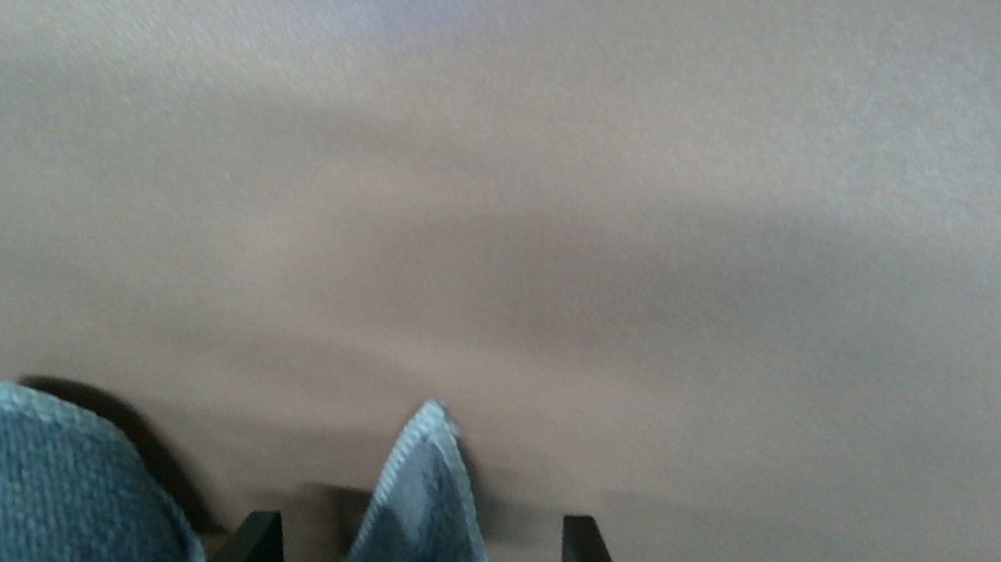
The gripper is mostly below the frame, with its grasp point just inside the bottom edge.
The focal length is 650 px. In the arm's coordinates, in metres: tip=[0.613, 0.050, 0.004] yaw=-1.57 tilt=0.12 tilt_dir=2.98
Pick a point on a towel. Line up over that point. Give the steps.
Towel: at (427, 531)
Spot straight below the gripper: (426, 540)
Offset right in the picture ≈ 0.000 m
Offset up in the picture ≈ 0.006 m
Picture right, in the arm's axes = (cos(yaw), sin(yaw)) = (cos(-1.57), sin(-1.57)) = (0.001, -1.000)
Picture up, in the arm's axes = (-sin(yaw), cos(yaw)) = (1.000, 0.001)
Move = offset right · picture right + offset up · picture up = 0.000 · (0.001, -1.000) + 0.006 · (1.000, 0.001) = (0.006, 0.000) m
Goal = tip + move = (0.613, 0.050) + (0.006, 0.000) = (0.619, 0.050) m
Distance to move = √(0.006² + 0.000²) = 0.006 m
Lined up before the move (within 0.02 m)? 0.006 < 0.02, so yes
